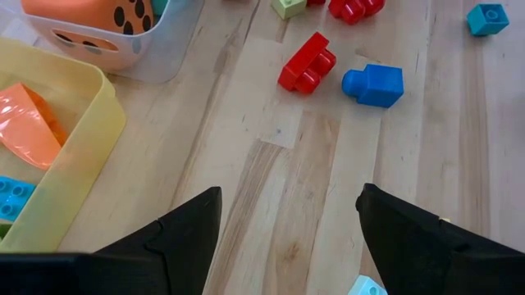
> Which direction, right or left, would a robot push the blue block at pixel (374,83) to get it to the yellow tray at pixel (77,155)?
Left.
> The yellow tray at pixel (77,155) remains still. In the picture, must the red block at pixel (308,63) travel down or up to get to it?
Down.
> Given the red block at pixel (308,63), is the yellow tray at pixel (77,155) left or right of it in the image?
Left.
